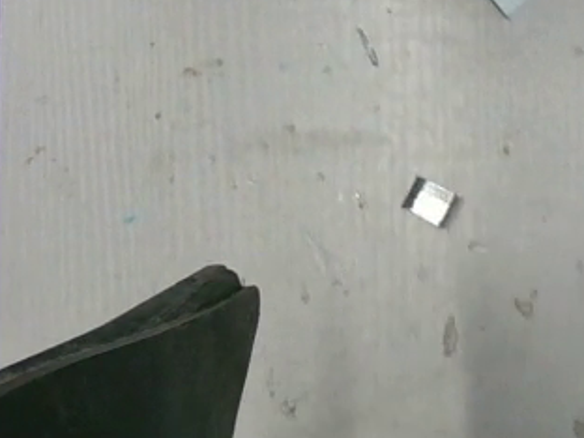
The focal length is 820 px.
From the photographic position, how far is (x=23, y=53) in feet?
0.961

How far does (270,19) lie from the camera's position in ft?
0.841

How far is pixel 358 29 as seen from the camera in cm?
24.4

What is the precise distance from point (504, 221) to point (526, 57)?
0.156 feet

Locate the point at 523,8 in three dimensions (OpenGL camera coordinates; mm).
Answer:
(66, 61, -224)

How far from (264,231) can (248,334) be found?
0.325 ft

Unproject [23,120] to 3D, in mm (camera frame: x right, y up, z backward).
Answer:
(-87, 33, -292)

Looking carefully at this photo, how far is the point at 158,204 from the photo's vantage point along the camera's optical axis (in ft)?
0.888

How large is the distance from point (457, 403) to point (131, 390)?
14.7 cm

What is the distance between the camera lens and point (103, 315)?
27.7 centimetres

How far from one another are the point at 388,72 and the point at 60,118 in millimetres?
113

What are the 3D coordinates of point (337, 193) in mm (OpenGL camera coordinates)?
(15, 8, -246)

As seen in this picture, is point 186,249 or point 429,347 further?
point 186,249

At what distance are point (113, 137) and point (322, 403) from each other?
109 millimetres

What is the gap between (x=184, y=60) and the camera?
0.268m

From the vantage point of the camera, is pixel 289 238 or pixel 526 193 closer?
pixel 526 193

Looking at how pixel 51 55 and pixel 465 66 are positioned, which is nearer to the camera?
pixel 465 66

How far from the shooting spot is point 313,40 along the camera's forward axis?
250 mm

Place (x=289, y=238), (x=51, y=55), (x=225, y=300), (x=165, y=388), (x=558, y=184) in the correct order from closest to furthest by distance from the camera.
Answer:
(x=165, y=388)
(x=225, y=300)
(x=558, y=184)
(x=289, y=238)
(x=51, y=55)

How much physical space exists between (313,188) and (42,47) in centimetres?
10.9

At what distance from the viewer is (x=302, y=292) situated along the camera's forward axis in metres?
0.250

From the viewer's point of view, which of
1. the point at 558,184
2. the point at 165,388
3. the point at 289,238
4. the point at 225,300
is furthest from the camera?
the point at 289,238

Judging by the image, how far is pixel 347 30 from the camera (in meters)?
0.246
